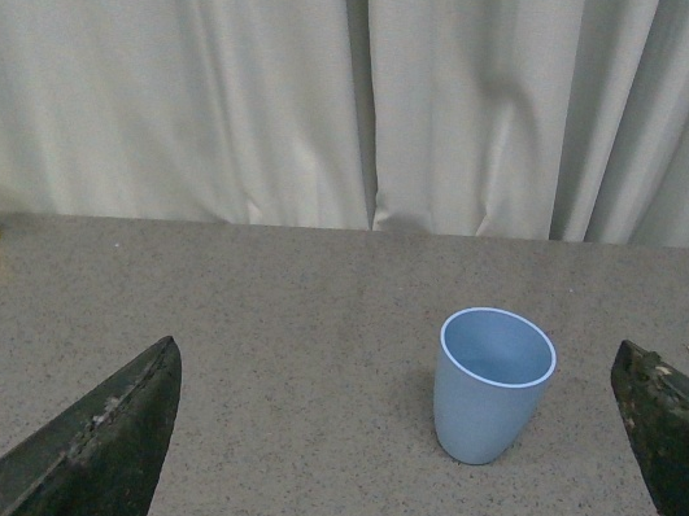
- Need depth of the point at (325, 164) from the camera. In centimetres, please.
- Around 63.1 cm
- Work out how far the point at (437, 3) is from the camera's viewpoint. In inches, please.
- Around 21.3 in
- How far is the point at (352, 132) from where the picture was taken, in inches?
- Around 23.8 in
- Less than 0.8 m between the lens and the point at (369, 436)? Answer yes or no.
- Yes
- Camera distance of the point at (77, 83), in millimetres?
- Around 575 mm
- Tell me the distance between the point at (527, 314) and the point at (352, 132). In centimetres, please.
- Around 28.4 cm
